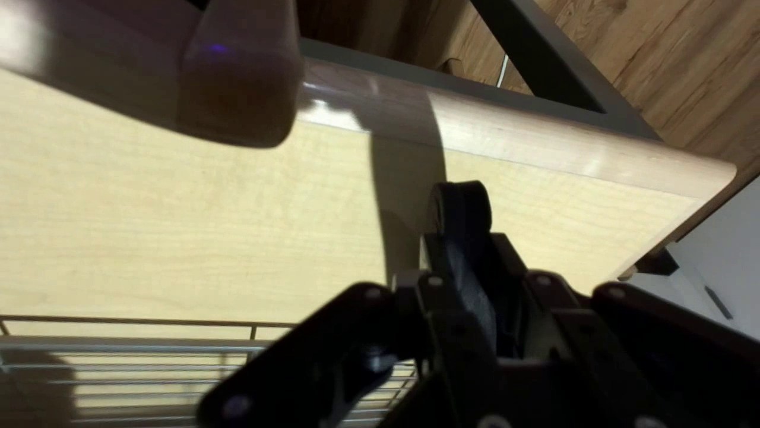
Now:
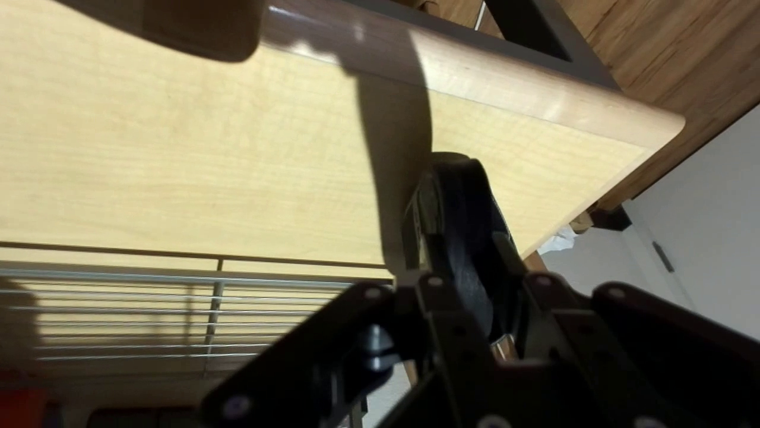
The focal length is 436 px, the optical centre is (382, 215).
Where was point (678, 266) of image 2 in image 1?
[736, 312]
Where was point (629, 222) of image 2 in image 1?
[676, 266]
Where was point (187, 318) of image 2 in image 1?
hidden
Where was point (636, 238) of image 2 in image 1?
[687, 283]
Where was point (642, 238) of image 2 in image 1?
[693, 282]
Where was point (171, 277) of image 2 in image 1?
[205, 348]
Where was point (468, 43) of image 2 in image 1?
[500, 104]
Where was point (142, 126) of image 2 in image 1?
[178, 201]
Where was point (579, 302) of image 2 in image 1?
on the gripper
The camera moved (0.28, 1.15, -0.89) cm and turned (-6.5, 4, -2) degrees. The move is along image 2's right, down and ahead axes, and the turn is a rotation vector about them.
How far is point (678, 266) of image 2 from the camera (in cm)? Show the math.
Same point in image 1: (736, 312)
Lens distortion: small
Without the rotation = (736, 312) rotated by (6.5, -4, 2) degrees = (680, 268)
Disparity in x = 680 − 678 = 2 px, too small to triangulate
Depth ≈ 171.7 cm
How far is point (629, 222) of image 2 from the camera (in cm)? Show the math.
Same point in image 1: (676, 266)
Lens distortion: small
Without the rotation = (676, 266) rotated by (6.5, -4, 2) degrees = (631, 224)
Disparity in x = 631 − 629 = 2 px, too small to triangulate
Depth ≈ 192.9 cm
